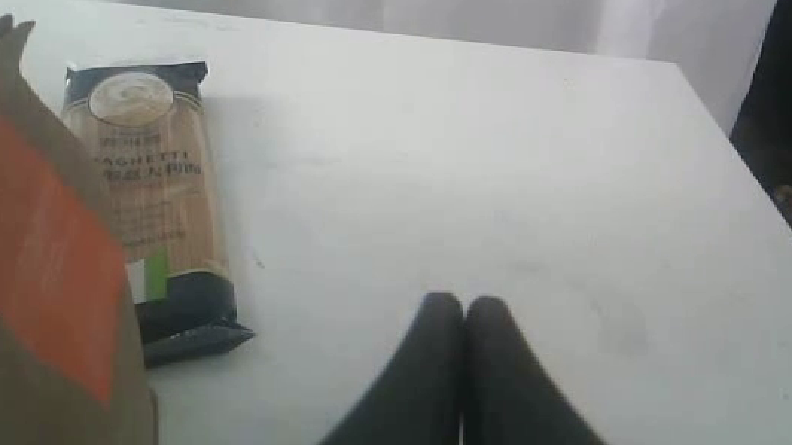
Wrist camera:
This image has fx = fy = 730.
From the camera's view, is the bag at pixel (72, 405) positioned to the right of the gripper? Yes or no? no
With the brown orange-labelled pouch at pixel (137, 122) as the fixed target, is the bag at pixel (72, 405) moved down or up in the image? up
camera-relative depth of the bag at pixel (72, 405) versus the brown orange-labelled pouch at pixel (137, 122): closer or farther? closer
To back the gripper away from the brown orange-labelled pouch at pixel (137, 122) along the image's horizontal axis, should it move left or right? right
